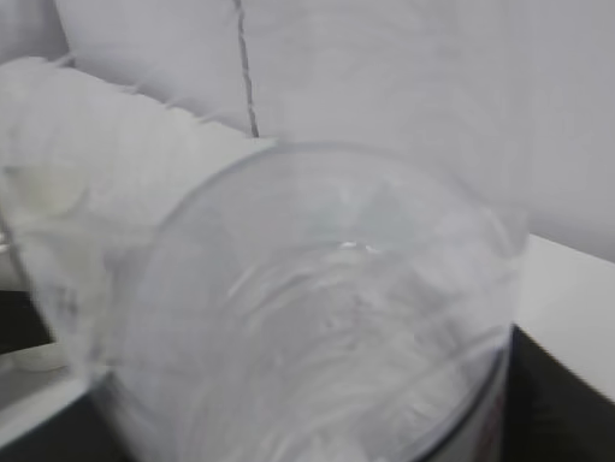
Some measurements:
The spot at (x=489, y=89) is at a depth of 35.6 centimeters.
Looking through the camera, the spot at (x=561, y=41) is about 31.2 centimeters away.
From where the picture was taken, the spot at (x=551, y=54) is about 31.9 centimeters away.
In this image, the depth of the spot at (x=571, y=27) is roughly 30.4 centimeters.
